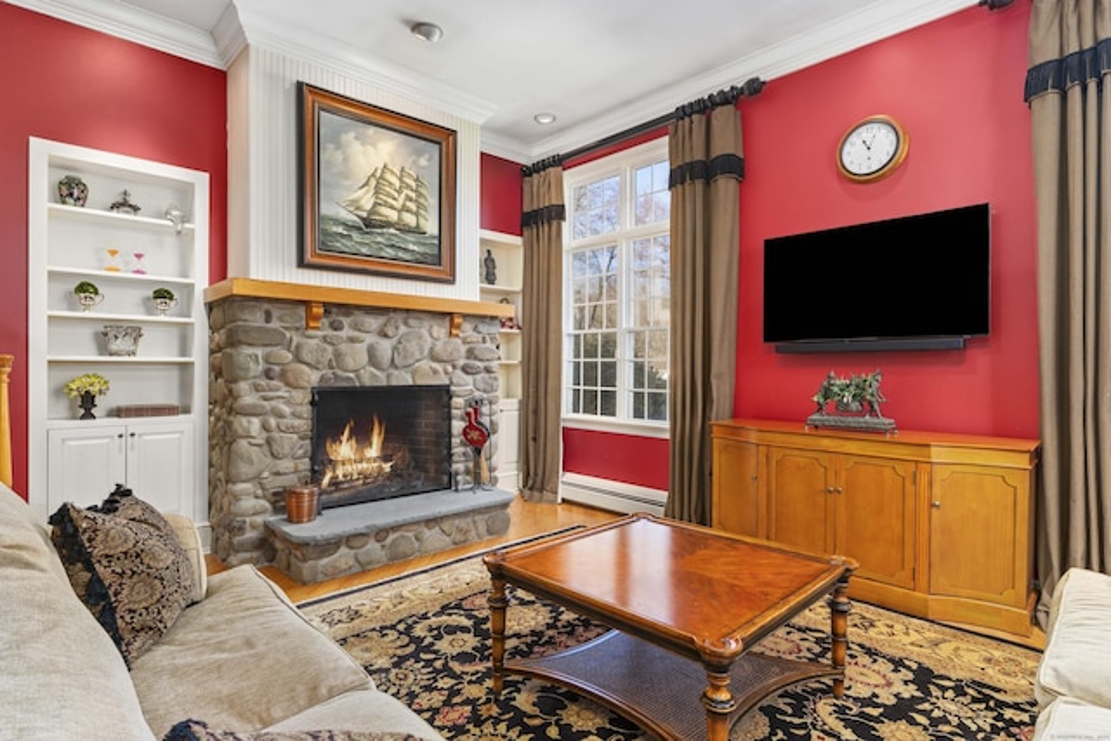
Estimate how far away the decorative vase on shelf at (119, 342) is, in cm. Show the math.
Edges: (101, 334), (143, 334)
True size ≈ 24.8 cm
Size in pixels = 143 − 101 = 42 px
Focal length ≈ 590 px
Depth = focal length × true size ÷ size in pixels = 590 × 24.8 ÷ 42 = 348.4 cm
